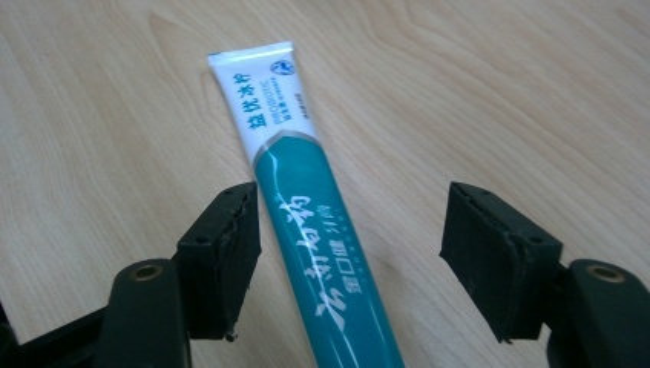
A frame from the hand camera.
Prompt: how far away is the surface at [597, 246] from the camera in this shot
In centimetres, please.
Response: 15.4

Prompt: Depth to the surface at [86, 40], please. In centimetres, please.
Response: 19.4

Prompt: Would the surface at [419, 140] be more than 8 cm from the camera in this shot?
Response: Yes.

